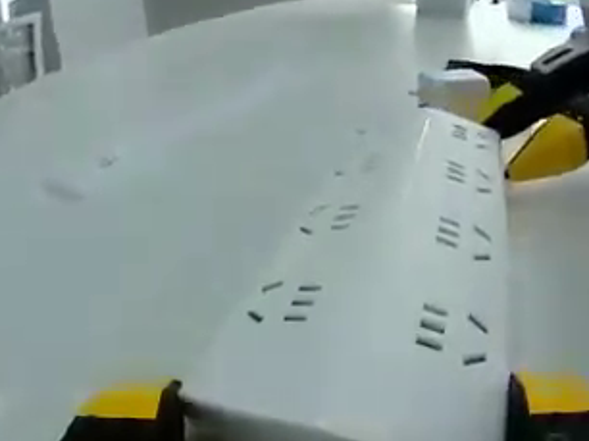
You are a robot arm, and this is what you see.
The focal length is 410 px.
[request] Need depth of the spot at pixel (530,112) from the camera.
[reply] 21.9 cm
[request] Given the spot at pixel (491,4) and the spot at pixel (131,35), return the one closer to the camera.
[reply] the spot at pixel (491,4)
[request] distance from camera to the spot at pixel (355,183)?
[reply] 16.8 cm
